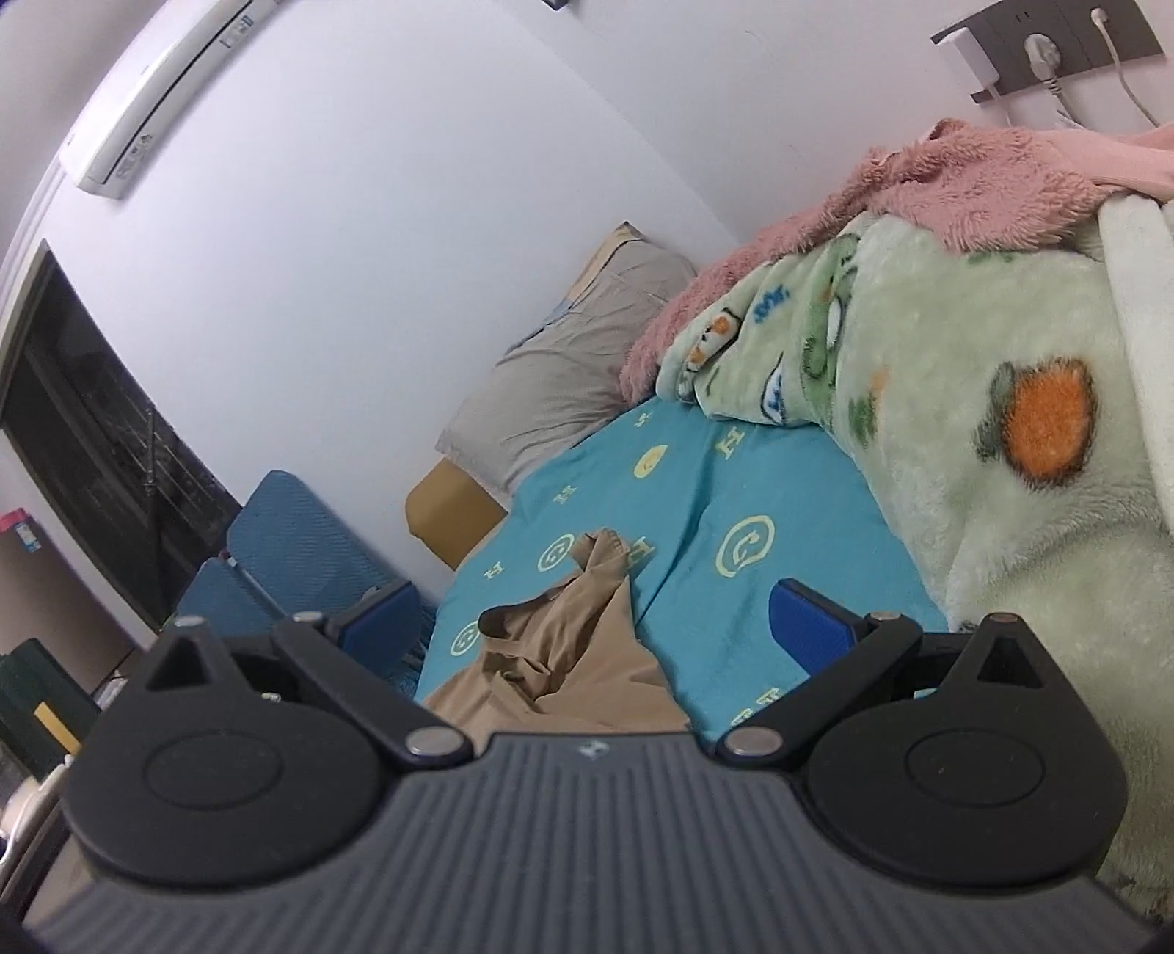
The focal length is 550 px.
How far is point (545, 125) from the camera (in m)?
1.171
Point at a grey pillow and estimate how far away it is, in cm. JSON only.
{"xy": [565, 382], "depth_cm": 111.3}
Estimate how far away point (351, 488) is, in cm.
137.0
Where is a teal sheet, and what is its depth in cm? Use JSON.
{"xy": [734, 514], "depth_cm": 55.4}
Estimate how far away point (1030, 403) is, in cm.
15.4
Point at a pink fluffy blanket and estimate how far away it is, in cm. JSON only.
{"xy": [954, 191], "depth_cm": 27.4}
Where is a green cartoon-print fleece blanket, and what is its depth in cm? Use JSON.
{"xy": [954, 410], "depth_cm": 20.1}
